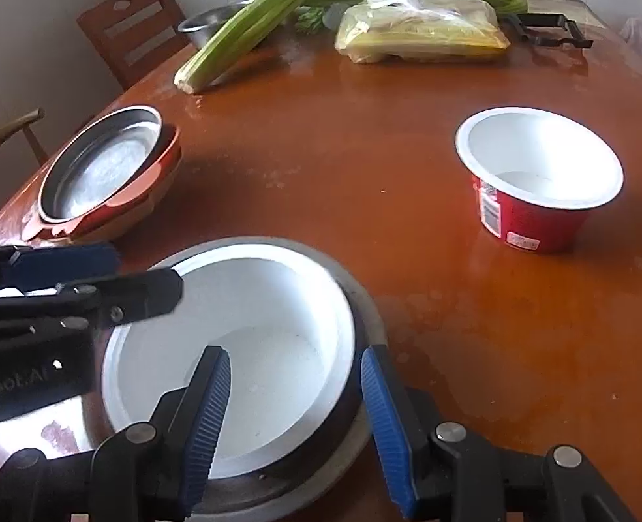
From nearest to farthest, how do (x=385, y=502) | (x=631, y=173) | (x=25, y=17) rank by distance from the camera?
(x=385, y=502), (x=631, y=173), (x=25, y=17)

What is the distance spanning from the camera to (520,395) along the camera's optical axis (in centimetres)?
17.1

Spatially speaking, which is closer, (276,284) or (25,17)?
(276,284)

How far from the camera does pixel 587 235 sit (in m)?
0.227

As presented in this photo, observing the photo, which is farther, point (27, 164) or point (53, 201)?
point (27, 164)

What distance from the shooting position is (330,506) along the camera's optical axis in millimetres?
152

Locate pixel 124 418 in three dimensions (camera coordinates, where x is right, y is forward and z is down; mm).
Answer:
(-76, 134, 62)

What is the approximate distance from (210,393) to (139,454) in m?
0.028

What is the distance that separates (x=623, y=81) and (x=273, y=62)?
487mm

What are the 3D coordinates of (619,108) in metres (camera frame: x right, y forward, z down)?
(0.336, 0.330, -0.166)

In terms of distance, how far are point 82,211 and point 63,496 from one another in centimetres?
30.3

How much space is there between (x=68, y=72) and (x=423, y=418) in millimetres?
1462

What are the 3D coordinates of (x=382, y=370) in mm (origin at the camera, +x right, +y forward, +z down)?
(17, 104, 30)

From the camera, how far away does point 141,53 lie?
3.595 ft

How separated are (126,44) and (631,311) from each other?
4.327 feet

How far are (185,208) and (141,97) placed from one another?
33.8 cm

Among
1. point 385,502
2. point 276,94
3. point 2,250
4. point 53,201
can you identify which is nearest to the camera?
point 2,250

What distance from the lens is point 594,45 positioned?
46.5 centimetres

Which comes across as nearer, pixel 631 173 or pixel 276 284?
pixel 276 284

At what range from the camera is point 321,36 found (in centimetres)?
56.0

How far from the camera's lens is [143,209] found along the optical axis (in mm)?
276

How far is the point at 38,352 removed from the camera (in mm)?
70

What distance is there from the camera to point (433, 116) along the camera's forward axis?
0.347 meters
